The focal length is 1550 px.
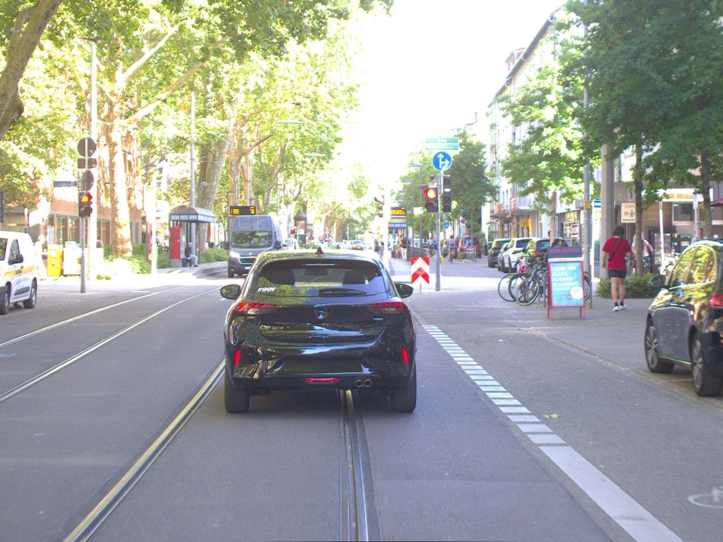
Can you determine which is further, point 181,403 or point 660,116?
point 660,116

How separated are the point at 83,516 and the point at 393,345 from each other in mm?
4608

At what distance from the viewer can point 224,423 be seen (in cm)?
1306

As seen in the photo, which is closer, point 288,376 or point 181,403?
point 288,376

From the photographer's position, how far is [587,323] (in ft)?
93.0

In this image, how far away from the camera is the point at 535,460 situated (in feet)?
36.1

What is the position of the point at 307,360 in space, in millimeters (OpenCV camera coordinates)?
(-445, 735, 12771)

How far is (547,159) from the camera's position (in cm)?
6083

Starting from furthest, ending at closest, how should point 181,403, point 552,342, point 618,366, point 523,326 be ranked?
point 523,326
point 552,342
point 618,366
point 181,403

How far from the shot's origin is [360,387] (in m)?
12.8

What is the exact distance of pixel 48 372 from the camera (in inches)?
712

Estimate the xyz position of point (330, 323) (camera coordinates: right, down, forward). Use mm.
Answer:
(-258, 438, 12938)

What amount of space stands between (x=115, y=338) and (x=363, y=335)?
1191cm

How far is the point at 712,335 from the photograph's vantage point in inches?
616

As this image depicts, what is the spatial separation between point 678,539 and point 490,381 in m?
9.02

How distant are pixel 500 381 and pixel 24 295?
62.7 ft

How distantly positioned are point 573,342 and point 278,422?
11.6 m

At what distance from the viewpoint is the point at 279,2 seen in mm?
43829

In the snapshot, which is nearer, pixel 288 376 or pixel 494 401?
pixel 288 376

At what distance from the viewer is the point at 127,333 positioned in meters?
25.3

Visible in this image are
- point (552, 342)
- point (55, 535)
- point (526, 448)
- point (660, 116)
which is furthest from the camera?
point (660, 116)

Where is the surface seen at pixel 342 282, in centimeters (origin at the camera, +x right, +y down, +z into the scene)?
(-16, 10, 1316)

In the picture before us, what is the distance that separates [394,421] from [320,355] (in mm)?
904
